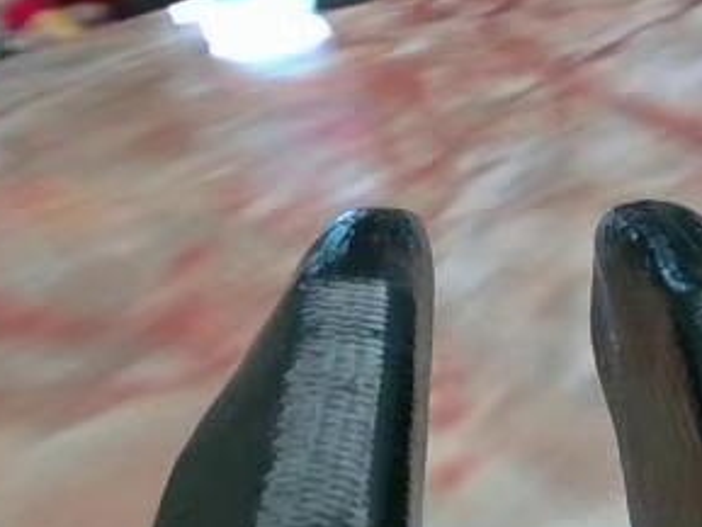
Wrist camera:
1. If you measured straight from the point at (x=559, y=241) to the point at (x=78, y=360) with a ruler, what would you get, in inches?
I'd say 7.3 inches.
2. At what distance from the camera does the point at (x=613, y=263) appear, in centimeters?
Its depth is about 9.0 centimeters.
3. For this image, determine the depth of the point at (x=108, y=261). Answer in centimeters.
Estimated at 45.7 centimeters.
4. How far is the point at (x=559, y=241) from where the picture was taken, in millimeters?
The point at (x=559, y=241) sits about 356 millimeters away.
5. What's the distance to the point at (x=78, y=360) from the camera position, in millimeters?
The point at (x=78, y=360) sits about 384 millimeters away.
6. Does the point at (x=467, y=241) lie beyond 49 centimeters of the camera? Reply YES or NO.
NO
